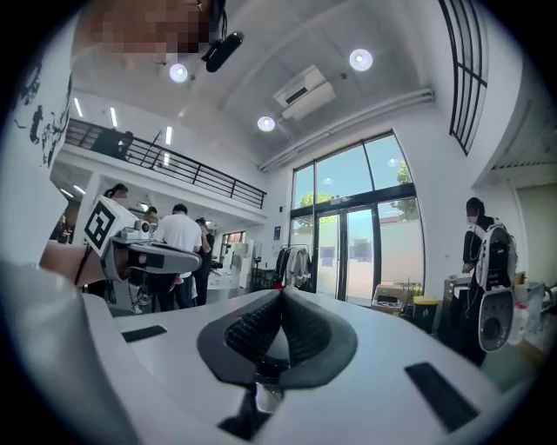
<question>In terms of distance from the camera, does pixel (299, 280) exceed pixel (227, 200)? Answer in JSON.</question>
<answer>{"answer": false}</answer>
<question>What is the depth value of pixel (286, 268)? (Unit: m) Answer in JSON.</question>
<answer>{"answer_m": 4.15}</answer>
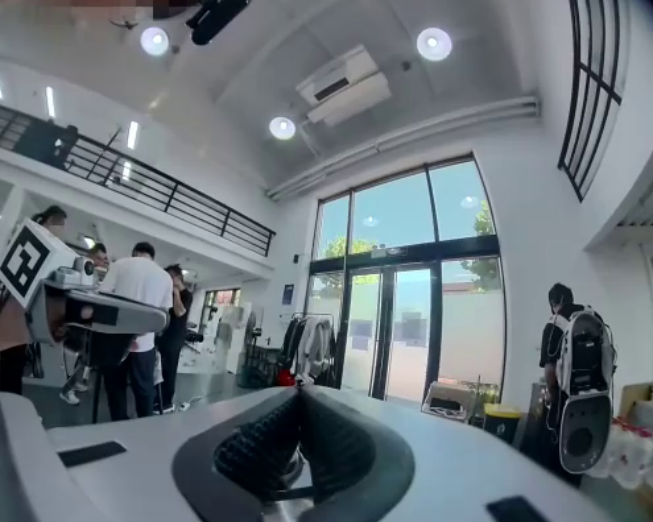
<question>In terms of distance from the camera, does pixel (458, 278) exceed pixel (355, 168)? Answer in JSON.</question>
<answer>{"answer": false}</answer>
<question>What is the depth value of pixel (189, 389)? (Unit: m) Answer in JSON.</question>
<answer>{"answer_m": 2.70}</answer>
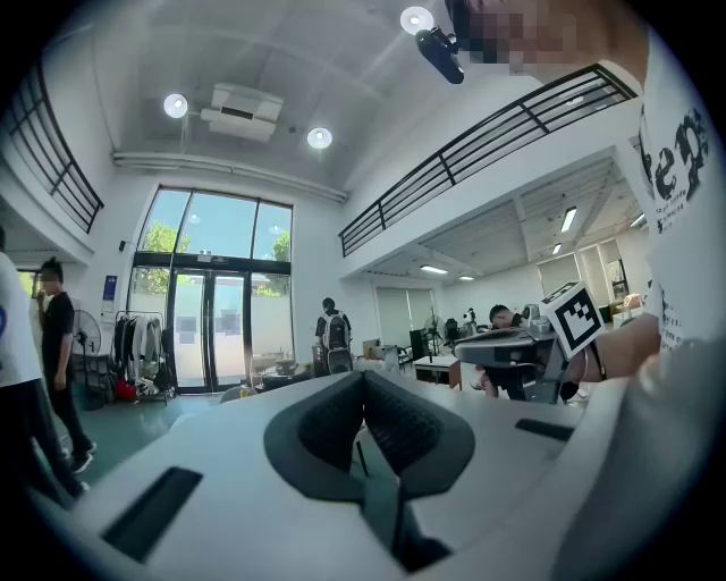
<question>In terms of distance from the camera, does pixel (253, 252) exceed pixel (455, 141)? Answer in JSON.</question>
<answer>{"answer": true}</answer>
<question>What is the depth value of pixel (418, 198)? (Unit: m) Answer in JSON.</question>
<answer>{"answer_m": 3.30}</answer>
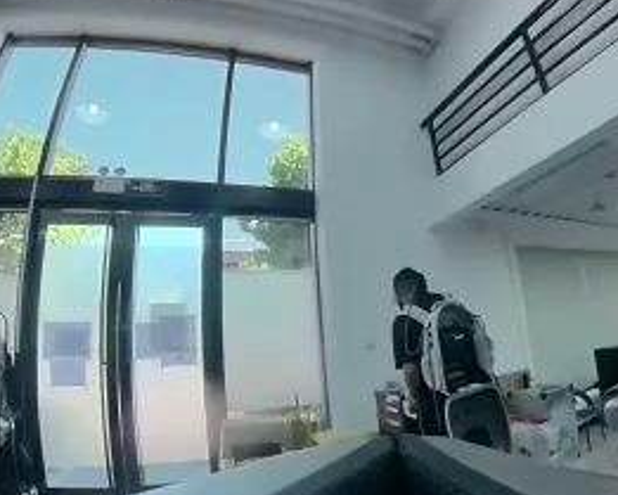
<question>In terms of distance from the camera, does pixel (349, 387) exceed pixel (543, 254)? Answer in JSON.</question>
<answer>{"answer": false}</answer>
<question>What is the depth value of pixel (337, 152)? (Unit: m) Answer in JSON.</question>
<answer>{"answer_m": 4.44}</answer>
